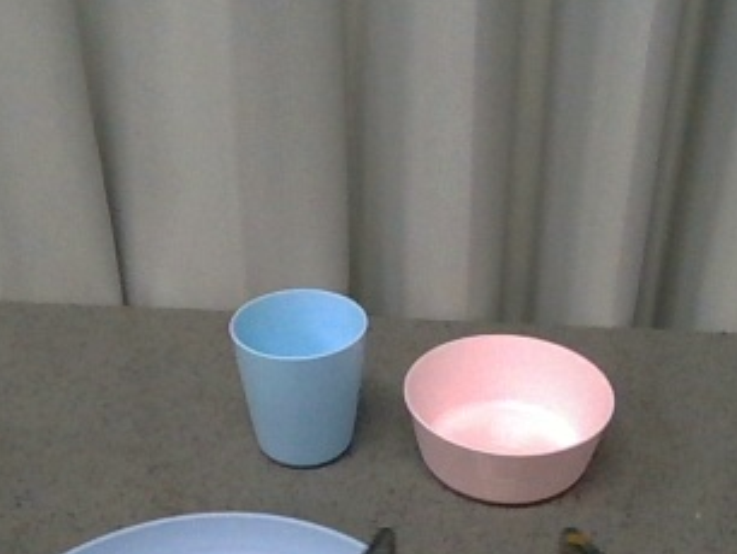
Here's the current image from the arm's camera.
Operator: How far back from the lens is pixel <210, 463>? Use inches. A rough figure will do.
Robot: 22 inches.
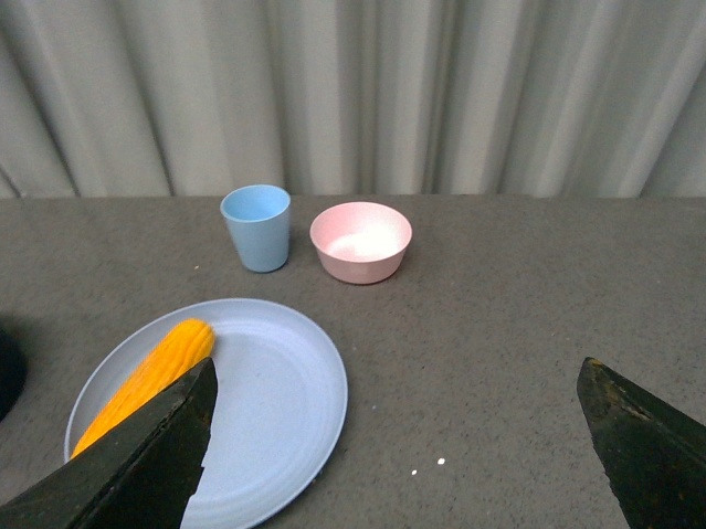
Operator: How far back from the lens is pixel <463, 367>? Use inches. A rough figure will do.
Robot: 16 inches.
